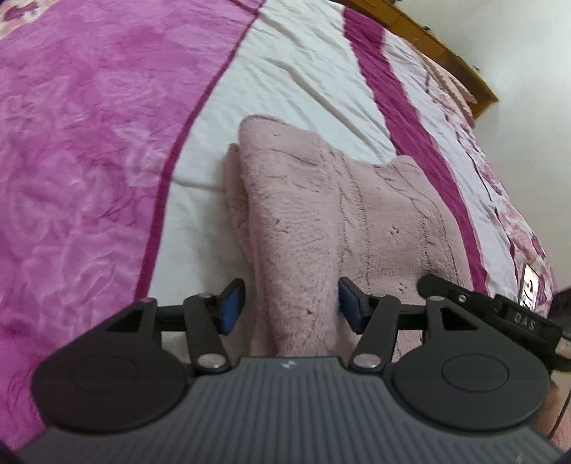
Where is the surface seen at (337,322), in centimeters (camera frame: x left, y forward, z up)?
(-2.4, 12.5, -5.1)

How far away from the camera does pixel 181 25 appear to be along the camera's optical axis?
12.92 inches

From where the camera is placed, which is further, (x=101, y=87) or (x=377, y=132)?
(x=377, y=132)

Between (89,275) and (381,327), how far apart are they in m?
0.158

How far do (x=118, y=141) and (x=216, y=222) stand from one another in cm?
10.9

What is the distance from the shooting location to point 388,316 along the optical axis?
0.274 feet

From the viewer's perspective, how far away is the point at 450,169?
48.5 centimetres

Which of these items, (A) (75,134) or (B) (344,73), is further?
(B) (344,73)

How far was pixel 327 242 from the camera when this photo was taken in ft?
0.491

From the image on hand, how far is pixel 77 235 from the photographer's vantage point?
0.129m

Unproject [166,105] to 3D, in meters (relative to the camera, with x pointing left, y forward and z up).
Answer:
(0.120, 0.223, 0.112)

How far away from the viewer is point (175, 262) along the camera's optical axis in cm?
15.4

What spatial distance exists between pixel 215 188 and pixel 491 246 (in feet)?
1.680

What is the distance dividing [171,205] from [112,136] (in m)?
0.086

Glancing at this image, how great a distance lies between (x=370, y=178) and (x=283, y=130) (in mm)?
93

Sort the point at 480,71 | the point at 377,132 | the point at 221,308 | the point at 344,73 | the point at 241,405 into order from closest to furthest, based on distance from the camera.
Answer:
the point at 241,405 → the point at 221,308 → the point at 377,132 → the point at 344,73 → the point at 480,71

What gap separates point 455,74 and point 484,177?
6.173 ft

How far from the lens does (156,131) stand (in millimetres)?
199

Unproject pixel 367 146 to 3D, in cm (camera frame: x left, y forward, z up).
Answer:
(-11.0, 35.7, 10.5)

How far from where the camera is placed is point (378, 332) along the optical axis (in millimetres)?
74

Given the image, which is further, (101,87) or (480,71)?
(480,71)

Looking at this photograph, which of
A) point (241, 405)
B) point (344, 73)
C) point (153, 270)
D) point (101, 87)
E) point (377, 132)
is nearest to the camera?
point (241, 405)

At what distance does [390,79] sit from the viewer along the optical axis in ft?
2.157
